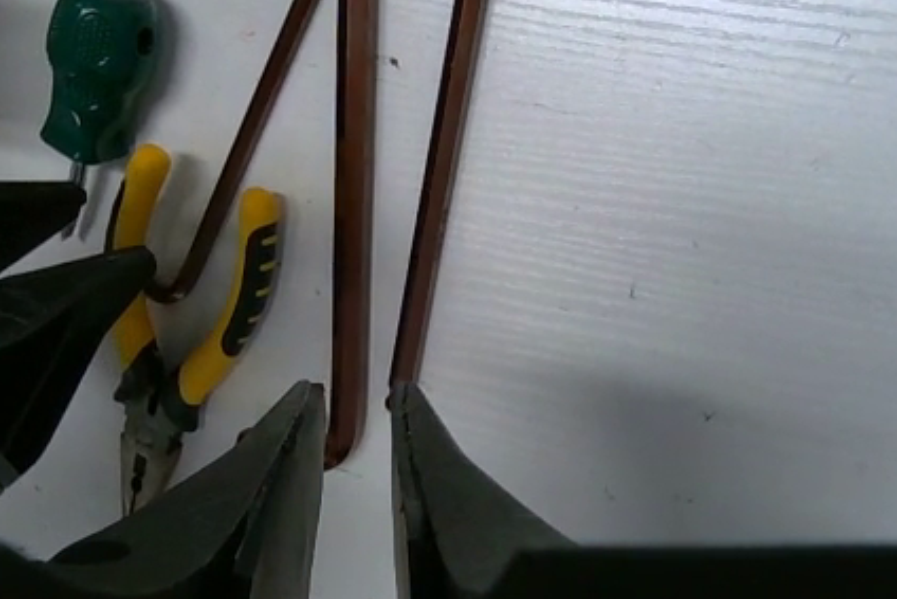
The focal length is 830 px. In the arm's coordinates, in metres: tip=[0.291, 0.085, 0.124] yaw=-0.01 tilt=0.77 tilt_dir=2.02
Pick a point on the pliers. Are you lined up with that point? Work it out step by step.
Pliers: at (210, 369)
Where the gripper would land, going straight down: (519, 290)
Error right in the image ≈ -0.105 m
Error up in the image ≈ -0.034 m
Image right, in the arm's axes = (cos(yaw), sin(yaw)) = (cos(-0.01), sin(-0.01)) = (1.000, -0.010)
Image up, in the arm's axes = (-sin(yaw), cos(yaw)) = (0.010, 1.000)
Move = error right * image right + error up * image up = -0.105 * (1.000, -0.010) + (-0.034) * (0.010, 1.000) = (-0.105, -0.033) m
Goal = tip + move = (0.291, 0.085) + (-0.105, -0.033) = (0.186, 0.052) m
Length of the move = sqrt((-0.105)^2 + (-0.033)^2) = 0.110 m
Lined up (within 0.02 m)? 0.110 >= 0.02, so no
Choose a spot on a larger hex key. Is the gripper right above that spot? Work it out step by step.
Larger hex key: at (445, 106)
Where the gripper would land, going straight down: (519, 290)
Error right in the image ≈ -0.022 m
Error up in the image ≈ 0.055 m
Image right, in the arm's axes = (cos(yaw), sin(yaw)) = (cos(-0.01), sin(-0.01)) = (1.000, -0.010)
Image up, in the arm's axes = (-sin(yaw), cos(yaw)) = (0.010, 1.000)
Move = error right * image right + error up * image up = -0.022 * (1.000, -0.010) + 0.055 * (0.010, 1.000) = (-0.021, 0.055) m
Goal = tip + move = (0.291, 0.085) + (-0.021, 0.055) = (0.270, 0.140) m
Length of the move = sqrt((-0.021)^2 + 0.055^2) = 0.059 m
Lined up (within 0.02 m)? 0.059 >= 0.02, so no
